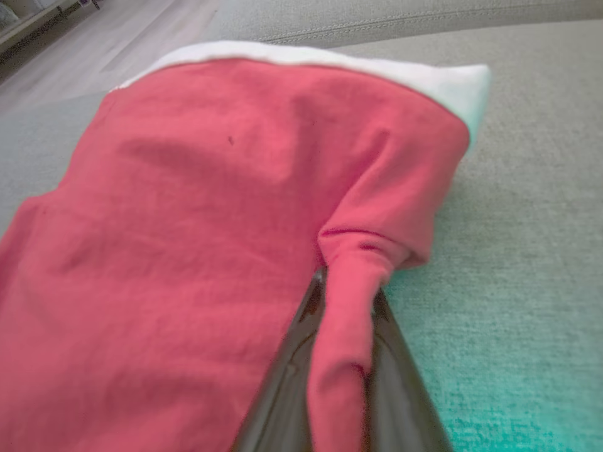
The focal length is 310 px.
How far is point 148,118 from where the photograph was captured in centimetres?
11.2

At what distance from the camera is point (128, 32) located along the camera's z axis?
6.064ft

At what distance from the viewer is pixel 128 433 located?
7.5 centimetres

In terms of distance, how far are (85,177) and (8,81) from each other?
7.920ft

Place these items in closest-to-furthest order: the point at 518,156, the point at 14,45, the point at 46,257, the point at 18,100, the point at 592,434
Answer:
the point at 592,434 → the point at 46,257 → the point at 518,156 → the point at 18,100 → the point at 14,45

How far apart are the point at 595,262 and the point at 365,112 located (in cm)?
9.1

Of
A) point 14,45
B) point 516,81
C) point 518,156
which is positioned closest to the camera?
point 518,156

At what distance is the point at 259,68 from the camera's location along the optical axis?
11.2cm

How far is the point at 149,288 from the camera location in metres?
0.092

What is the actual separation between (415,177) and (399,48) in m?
0.184

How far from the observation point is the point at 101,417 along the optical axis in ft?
0.252

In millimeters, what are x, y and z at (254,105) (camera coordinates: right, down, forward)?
(-15, -40, 109)

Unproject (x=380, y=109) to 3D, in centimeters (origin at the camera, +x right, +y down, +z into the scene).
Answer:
(2.5, -3.6, 9.6)

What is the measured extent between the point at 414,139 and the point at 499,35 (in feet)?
0.651

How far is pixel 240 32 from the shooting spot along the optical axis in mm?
435

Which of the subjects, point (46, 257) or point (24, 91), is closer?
point (46, 257)

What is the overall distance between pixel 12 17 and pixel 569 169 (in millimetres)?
2884

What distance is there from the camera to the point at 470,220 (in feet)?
0.365

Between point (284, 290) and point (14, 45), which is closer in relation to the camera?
point (284, 290)

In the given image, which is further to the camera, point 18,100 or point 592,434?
point 18,100

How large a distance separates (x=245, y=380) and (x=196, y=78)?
0.335 ft

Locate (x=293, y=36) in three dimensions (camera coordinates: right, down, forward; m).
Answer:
(-0.008, -0.238, 0.411)

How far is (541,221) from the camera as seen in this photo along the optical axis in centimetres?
10.4
